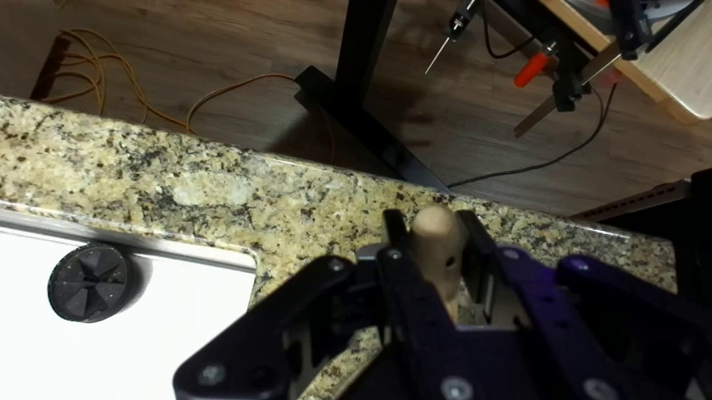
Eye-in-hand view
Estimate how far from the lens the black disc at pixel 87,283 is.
44.1 centimeters
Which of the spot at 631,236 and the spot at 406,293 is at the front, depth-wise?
the spot at 406,293
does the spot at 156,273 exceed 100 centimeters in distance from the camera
nope
